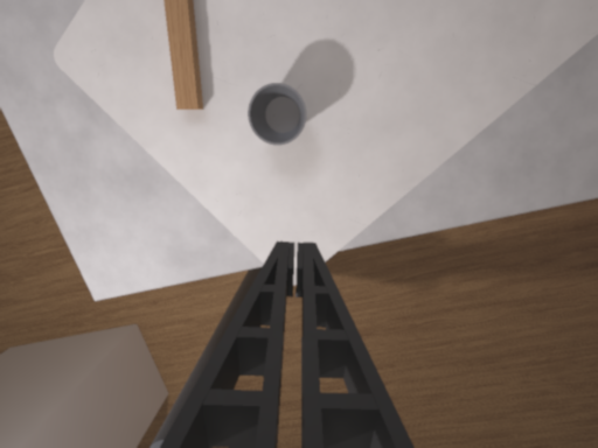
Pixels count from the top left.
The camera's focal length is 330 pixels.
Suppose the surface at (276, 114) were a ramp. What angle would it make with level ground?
Approx. 0 degrees.
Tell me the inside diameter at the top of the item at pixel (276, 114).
Approx. 2.0 inches.
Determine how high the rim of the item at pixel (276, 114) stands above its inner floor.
Approx. 1.4 inches.
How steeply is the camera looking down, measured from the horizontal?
Approx. 71 degrees.
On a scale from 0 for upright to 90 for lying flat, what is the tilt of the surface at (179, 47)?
Approx. 90 degrees.
